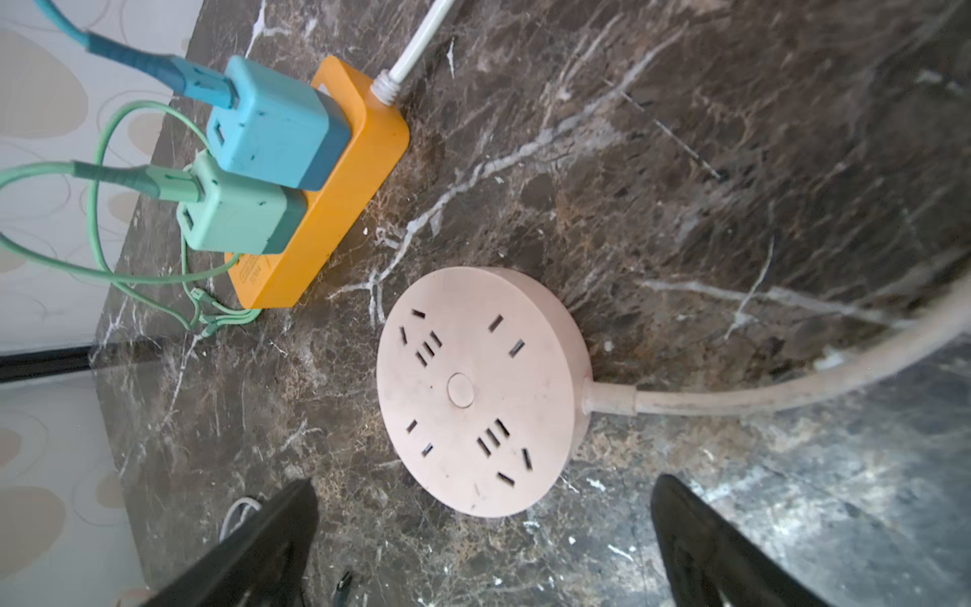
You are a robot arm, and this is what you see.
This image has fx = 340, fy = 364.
Prompt: In the image seen by the wrist camera, must the arm shift upward or downward to aim at the blue plug at pixel (273, 125)?
Response: Up.

Prompt: In the image seen by the wrist camera, must the arm shift upward or downward to aim at the green plug at pixel (236, 220)?
Response: Up.

Prompt: Side offset from my fingertips to the blue plug at pixel (273, 125), in centimetres?
Response: Left: 8.6 cm.

Prompt: How far are the pincers' tips from the round socket at pixel (478, 388), in centimetres?
Response: 5.0 cm.

